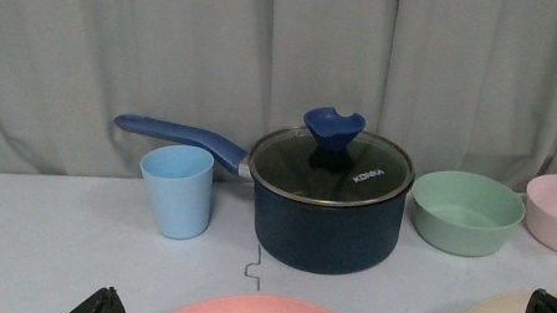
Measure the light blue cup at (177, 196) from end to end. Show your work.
Actual size ≈ 10.3 cm
Edge pixels: (177, 145), (177, 237)
Size in the image = 237 − 145 = 92 px
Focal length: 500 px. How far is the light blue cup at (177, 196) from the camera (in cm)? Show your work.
Depth = focal length × actual size / size in the image = 500 × 10.3 / 92 = 56.0 cm
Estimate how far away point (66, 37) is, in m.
0.529
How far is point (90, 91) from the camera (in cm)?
56.9
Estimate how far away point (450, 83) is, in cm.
54.6
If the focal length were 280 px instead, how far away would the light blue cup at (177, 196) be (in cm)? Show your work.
Depth = focal length × actual size / size in the image = 280 × 10.3 / 92 = 31.3 cm
